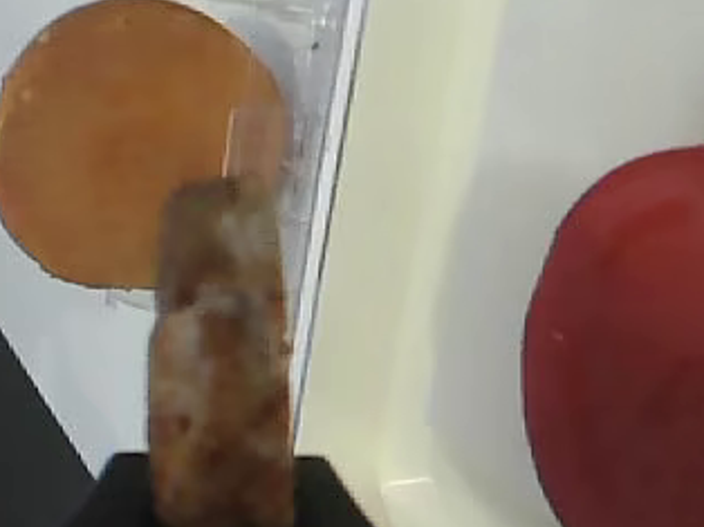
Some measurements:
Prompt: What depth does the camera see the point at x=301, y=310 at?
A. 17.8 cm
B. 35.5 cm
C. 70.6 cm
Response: B

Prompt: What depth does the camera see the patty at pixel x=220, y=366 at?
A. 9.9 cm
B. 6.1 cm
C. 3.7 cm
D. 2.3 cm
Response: A

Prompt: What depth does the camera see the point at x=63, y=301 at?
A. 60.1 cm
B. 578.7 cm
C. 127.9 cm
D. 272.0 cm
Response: A

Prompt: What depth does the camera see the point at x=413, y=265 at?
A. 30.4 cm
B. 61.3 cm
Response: A

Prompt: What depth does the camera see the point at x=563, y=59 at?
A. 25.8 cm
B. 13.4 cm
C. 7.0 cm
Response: A

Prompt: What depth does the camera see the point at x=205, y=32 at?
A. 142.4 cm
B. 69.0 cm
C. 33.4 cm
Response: C

